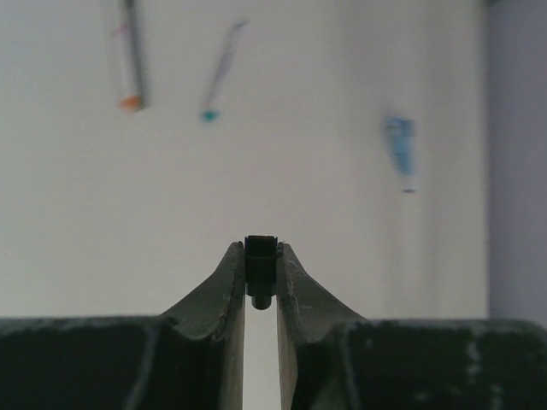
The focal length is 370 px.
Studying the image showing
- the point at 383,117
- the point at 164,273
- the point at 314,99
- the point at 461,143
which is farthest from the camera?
the point at 461,143

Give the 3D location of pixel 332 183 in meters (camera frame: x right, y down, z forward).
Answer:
(0.073, -0.027, 0.464)

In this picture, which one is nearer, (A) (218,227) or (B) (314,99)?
(A) (218,227)

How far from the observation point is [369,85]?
20.56 inches

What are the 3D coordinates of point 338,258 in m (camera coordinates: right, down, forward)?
(0.081, 0.067, 0.466)

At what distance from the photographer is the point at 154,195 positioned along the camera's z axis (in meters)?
0.321

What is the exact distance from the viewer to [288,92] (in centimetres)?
42.6

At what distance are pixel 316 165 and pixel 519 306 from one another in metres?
0.560

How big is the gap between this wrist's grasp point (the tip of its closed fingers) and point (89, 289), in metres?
0.202

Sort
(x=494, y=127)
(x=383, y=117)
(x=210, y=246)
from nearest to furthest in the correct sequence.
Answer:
(x=210, y=246), (x=383, y=117), (x=494, y=127)

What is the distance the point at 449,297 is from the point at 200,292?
64.6cm

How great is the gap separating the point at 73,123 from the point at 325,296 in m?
0.271

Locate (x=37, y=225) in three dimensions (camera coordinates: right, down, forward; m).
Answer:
(-0.174, 0.015, 0.265)

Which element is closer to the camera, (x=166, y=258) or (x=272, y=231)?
(x=166, y=258)

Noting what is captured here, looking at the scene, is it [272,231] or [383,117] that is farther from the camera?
[383,117]

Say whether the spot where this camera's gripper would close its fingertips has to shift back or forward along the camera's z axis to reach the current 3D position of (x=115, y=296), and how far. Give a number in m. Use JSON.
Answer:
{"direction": "forward", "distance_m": 0.148}

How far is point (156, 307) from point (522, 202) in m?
0.703

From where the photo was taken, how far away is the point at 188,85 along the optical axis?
34.6cm

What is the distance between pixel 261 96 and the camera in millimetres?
400

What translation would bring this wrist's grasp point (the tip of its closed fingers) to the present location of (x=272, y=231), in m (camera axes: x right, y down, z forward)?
(0.003, 0.011, 0.252)

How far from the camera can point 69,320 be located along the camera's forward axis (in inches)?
1.34

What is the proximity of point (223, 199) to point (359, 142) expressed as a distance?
9.05 inches

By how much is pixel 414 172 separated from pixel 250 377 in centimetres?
39.4

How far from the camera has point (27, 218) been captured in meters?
0.262

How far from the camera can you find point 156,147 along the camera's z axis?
325 mm

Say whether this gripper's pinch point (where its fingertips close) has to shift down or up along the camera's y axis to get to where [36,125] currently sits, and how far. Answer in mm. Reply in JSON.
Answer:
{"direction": "up", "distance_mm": 78}

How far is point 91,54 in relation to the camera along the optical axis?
294 millimetres
